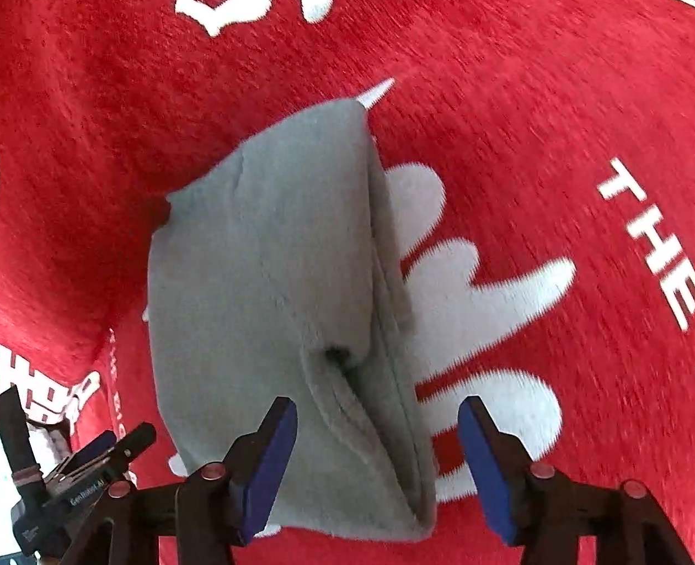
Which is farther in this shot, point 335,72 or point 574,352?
point 335,72

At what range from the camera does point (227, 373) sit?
0.211 meters

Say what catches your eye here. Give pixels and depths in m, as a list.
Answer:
- red blanket (578,124): 0.166 m
- folded grey garment (275,306): 0.194 m

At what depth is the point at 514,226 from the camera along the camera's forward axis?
0.173 metres

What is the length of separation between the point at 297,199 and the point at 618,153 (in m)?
0.204

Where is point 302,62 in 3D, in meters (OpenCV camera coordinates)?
(-0.041, -0.185, 0.240)

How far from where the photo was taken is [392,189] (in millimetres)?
213

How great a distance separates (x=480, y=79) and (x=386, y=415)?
233mm

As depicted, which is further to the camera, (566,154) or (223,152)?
(223,152)

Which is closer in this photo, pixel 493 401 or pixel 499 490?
pixel 499 490

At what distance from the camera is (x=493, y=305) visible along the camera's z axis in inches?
6.62

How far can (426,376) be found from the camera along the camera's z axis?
0.582 ft

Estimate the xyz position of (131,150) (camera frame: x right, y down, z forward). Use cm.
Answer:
(-19.2, -12.0, 24.0)

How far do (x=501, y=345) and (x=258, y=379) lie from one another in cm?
14.2

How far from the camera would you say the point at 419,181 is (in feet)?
0.675

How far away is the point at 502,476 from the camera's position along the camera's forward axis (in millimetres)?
68

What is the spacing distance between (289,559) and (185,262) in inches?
9.83

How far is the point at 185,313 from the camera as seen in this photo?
243mm
